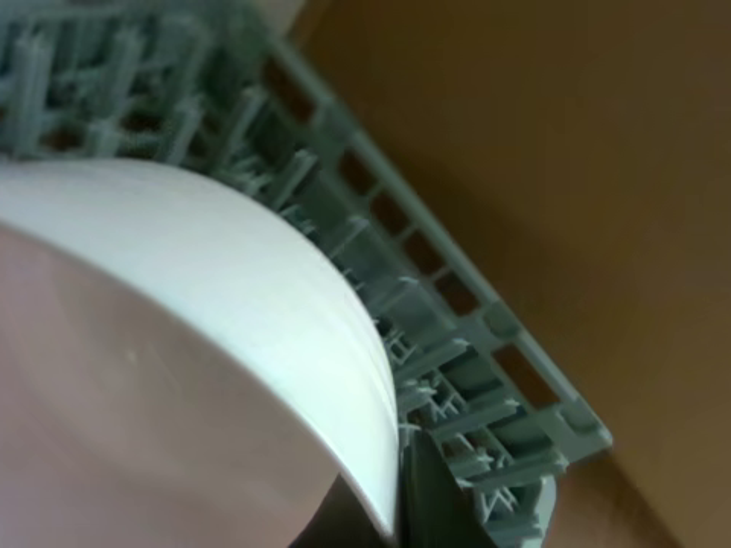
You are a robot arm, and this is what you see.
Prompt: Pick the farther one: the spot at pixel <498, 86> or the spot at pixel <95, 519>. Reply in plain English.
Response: Depth comparison of the spot at pixel <498, 86> and the spot at pixel <95, 519>: the farther is the spot at pixel <498, 86>.

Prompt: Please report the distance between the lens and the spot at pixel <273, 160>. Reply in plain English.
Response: The spot at pixel <273, 160> is at a depth of 15.4 inches.

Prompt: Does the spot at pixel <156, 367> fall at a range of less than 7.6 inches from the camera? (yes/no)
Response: Yes

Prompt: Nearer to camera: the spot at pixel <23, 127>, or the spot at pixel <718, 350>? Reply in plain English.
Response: Of the spot at pixel <23, 127> and the spot at pixel <718, 350>, the one in front from the camera's view is the spot at pixel <23, 127>.

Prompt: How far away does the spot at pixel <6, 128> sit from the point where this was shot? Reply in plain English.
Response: From where the picture was taken, the spot at pixel <6, 128> is about 11.3 inches away.

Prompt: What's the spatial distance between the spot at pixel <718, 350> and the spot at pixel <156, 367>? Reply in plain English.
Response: The direct distance between the spot at pixel <718, 350> and the spot at pixel <156, 367> works out to 17.7 inches.

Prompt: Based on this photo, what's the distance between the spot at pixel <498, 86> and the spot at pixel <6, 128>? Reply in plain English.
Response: The 3D distance between the spot at pixel <498, 86> and the spot at pixel <6, 128> comes to 14.2 inches.

